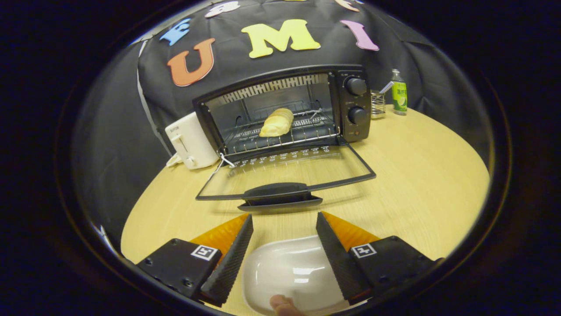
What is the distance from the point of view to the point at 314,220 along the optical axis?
0.527ft

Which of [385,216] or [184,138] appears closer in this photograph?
[385,216]

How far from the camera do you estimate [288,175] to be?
250 mm

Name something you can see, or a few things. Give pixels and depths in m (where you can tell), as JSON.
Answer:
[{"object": "toaster", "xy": [190, 140], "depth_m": 0.281}, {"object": "oven", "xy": [351, 101], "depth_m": 0.208}, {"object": "wire holder", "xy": [378, 105]}, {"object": "white dish", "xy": [289, 272]}, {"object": "desk", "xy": [416, 175]}, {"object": "bread", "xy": [277, 123], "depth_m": 0.227}]

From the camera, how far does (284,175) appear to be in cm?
25.1

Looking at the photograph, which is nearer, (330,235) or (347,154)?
(330,235)

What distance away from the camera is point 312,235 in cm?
13.9

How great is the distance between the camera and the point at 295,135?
0.286 m

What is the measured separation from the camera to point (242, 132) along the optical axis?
35.2cm

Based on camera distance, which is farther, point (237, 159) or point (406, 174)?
point (237, 159)

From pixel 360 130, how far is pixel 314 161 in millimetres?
119

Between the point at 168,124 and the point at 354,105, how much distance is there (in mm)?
890

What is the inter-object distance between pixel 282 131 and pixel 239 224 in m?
0.170

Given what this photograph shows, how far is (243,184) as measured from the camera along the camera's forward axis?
0.255 meters

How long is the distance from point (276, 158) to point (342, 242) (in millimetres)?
245

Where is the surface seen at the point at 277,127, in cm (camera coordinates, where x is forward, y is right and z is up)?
(22.2, -1.0, 6.6)

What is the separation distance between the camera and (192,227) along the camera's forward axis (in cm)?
17.9

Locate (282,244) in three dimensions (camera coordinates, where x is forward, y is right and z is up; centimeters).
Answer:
(13.5, -0.2, -10.2)
